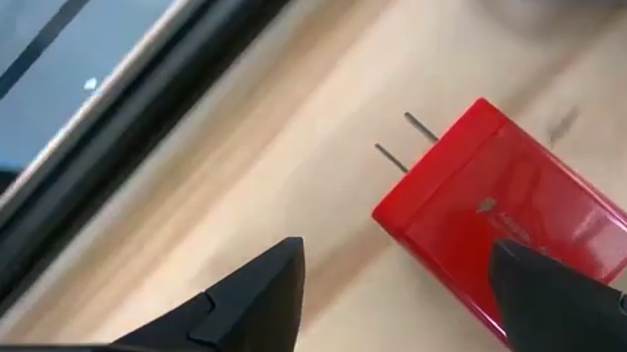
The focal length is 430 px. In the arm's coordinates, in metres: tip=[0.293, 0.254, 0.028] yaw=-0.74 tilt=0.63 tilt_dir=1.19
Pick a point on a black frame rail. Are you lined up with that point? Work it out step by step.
Black frame rail: pixel (133, 95)
Where the gripper would land if lowered vertically: (411, 270)
Offset right in the picture ≈ -0.096 m
Offset up in the picture ≈ 0.060 m
Picture right, in the arm's axes = (cos(yaw), sin(yaw)) = (cos(-0.74), sin(-0.74)) = (0.738, -0.674)
Picture up, in the arm's axes = (-sin(yaw), cos(yaw)) = (0.674, 0.738)
Move = offset right × picture right + offset up × picture up = -0.096 × (0.738, -0.674) + 0.060 × (0.674, 0.738) = (-0.030, 0.109) m
Goal = tip + move = (0.293, 0.254) + (-0.030, 0.109) = (0.263, 0.363) m
Distance to move = √((-0.030)² + 0.109²) = 0.113 m
Lined up (within 0.02 m)? 0.113 ≥ 0.02, so no
